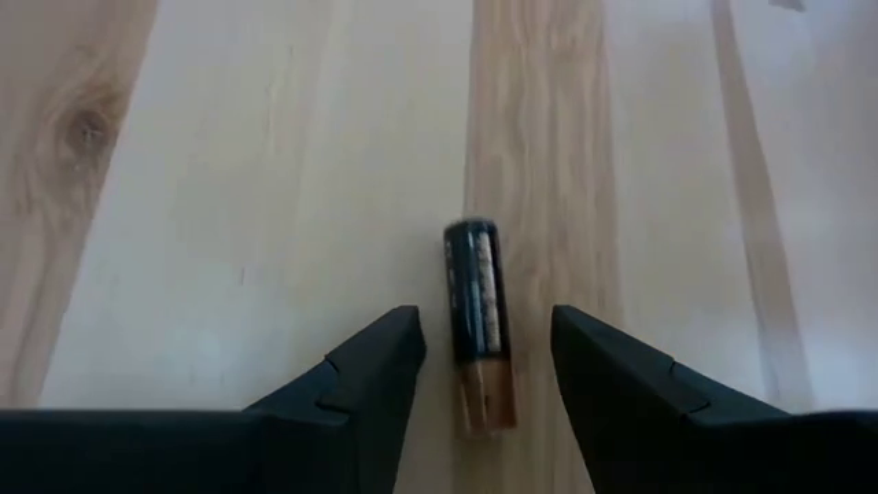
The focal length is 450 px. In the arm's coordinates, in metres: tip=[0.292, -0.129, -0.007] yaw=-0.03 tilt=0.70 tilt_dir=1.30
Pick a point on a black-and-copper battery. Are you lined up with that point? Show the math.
Black-and-copper battery: pixel (479, 330)
Where the gripper would land if it went straight down: (484, 328)
Gap right in the picture ≈ -0.005 m
Gap up in the picture ≈ -0.002 m
Picture right, in the arm's axes = (cos(yaw), sin(yaw)) = (cos(-0.03), sin(-0.03)) = (1.000, -0.030)
Picture up, in the arm's axes = (-sin(yaw), cos(yaw)) = (0.030, 1.000)
Move = gap right * picture right + gap up * picture up = -0.005 * (1.000, -0.030) + (-0.002) * (0.030, 1.000) = (-0.005, -0.002) m
Target = tip + move = (0.292, -0.129) + (-0.005, -0.002) = (0.287, -0.131) m
Distance to move = sqrt((-0.005)^2 + (-0.002)^2) = 0.005 m
Lined up (within 0.02 m)? 0.005 < 0.02, so yes
